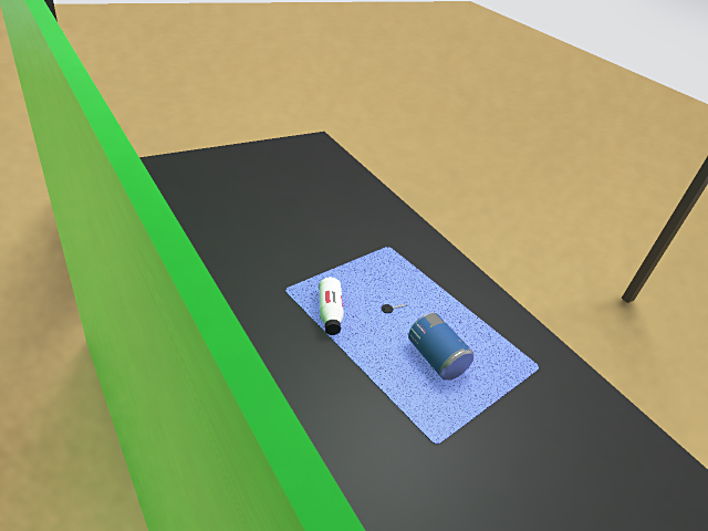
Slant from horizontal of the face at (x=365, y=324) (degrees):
0
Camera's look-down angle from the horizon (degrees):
39
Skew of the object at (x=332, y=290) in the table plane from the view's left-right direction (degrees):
85
